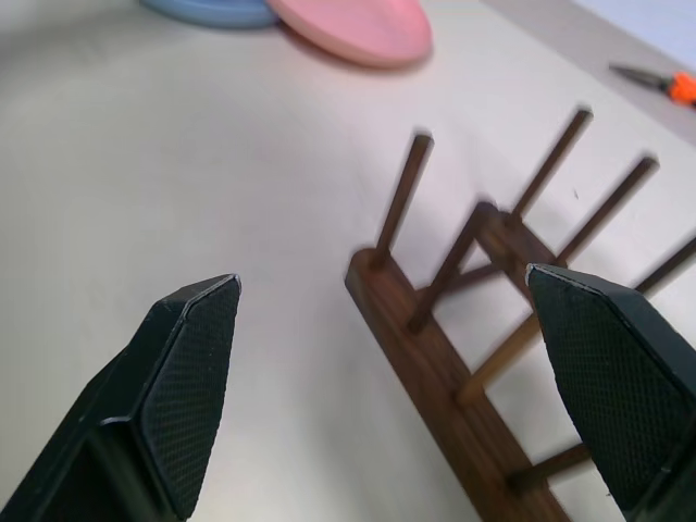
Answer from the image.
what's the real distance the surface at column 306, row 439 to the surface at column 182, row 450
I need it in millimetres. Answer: 113 mm
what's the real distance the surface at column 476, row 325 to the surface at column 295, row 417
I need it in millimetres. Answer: 106 mm
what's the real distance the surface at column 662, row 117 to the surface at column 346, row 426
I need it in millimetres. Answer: 466 mm
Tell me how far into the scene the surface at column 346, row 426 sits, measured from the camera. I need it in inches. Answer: 7.1 in
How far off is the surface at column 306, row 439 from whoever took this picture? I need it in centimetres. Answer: 17.2 cm
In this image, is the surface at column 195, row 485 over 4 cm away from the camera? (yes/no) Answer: Yes
